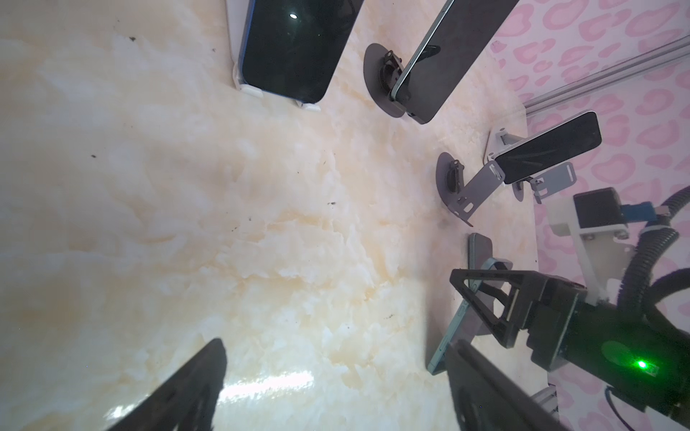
Ignoring left-right and up-down, how far ahead of the fingers along the tool axis is the grey phone stand located at (470,187)?
(A) 0.754 meters
(B) 0.239 meters
(C) 0.425 meters
(D) 0.135 meters
B
Estimate the left/right move needed to align the gripper with the grey phone stand located at (470,187).
(A) right 0.183 meters
(B) left 0.183 meters
A
